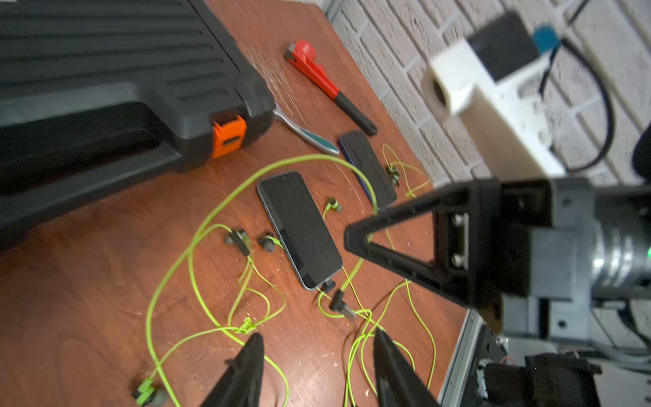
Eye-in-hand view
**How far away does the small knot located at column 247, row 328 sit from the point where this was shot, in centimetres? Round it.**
24 centimetres

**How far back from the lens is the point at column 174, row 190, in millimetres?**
248 millimetres

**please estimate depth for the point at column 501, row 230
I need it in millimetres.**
113 millimetres

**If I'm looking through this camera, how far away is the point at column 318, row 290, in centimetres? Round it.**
29 centimetres

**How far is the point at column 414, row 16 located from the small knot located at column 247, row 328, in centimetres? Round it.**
63 centimetres

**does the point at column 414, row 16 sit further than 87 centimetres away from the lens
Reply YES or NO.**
NO

